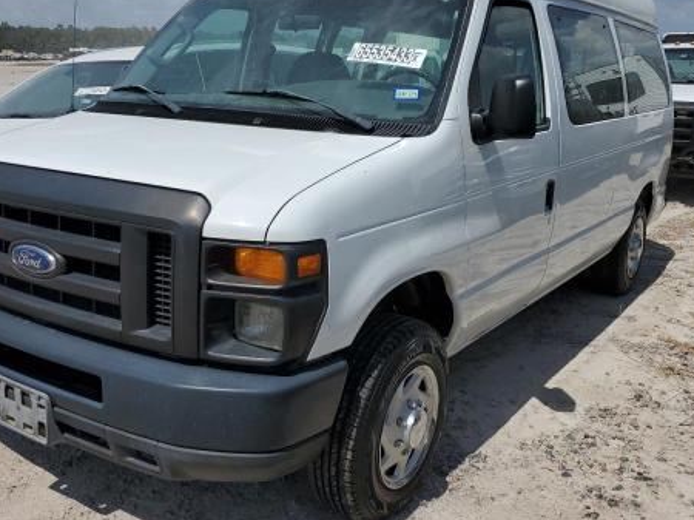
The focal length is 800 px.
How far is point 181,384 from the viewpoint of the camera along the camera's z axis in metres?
2.60

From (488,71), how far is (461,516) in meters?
1.94

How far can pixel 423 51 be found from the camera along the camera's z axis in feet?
11.3

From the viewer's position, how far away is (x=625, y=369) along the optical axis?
513 cm

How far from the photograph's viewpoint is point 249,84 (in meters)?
3.66

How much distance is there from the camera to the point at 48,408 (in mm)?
2849

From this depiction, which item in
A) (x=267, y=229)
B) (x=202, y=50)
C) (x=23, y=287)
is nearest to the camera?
(x=267, y=229)

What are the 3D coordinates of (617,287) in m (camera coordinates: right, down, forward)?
(2.17, 0.22, 6.50)

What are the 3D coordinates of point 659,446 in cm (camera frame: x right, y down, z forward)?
(157, 94, 412)

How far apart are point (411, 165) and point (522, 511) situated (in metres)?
1.57

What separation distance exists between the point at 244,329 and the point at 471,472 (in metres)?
1.62

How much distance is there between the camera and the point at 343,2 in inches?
145

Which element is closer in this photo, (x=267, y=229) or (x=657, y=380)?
(x=267, y=229)

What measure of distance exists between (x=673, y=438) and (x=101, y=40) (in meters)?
4.21

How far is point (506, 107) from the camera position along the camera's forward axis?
332 cm

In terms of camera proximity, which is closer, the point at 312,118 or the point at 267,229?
the point at 267,229

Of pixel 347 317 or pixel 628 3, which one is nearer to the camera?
pixel 347 317

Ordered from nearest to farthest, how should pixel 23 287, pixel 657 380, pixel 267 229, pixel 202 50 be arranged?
1. pixel 267 229
2. pixel 23 287
3. pixel 202 50
4. pixel 657 380

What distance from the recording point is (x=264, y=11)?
391 cm

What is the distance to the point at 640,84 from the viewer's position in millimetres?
5876

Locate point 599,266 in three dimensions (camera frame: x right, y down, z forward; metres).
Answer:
(2.00, 0.05, 6.41)

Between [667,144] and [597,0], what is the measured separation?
207 cm

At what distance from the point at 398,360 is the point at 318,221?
0.76 metres
